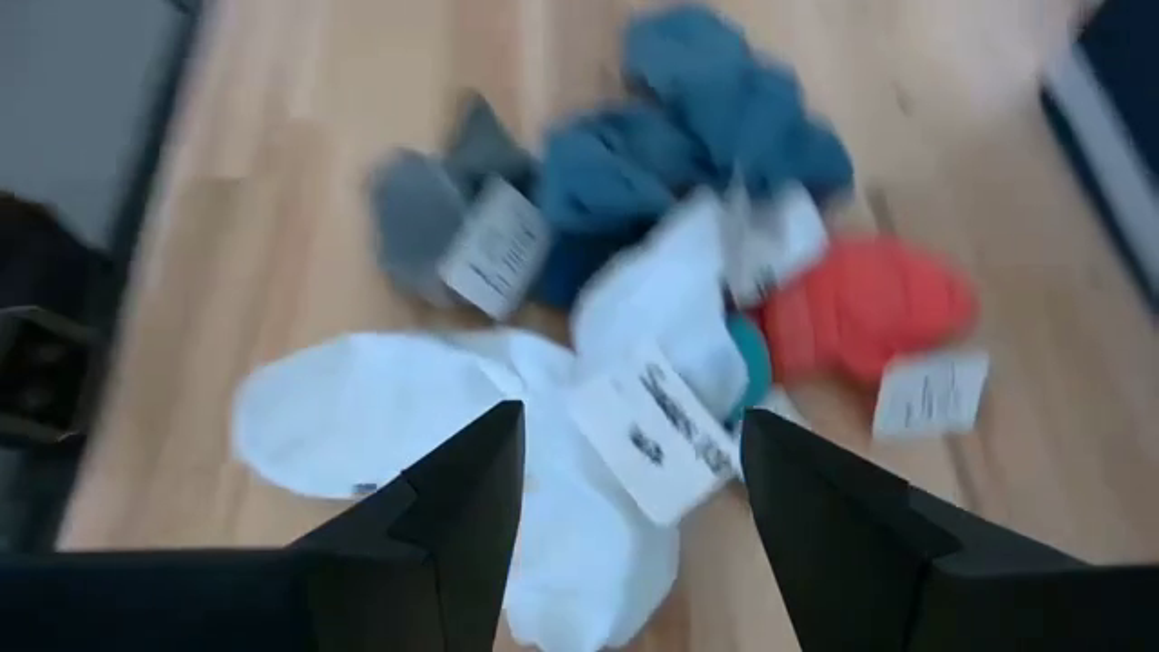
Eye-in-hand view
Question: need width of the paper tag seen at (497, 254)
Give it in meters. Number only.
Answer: 0.036

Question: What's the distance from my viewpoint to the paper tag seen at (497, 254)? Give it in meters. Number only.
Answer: 0.243

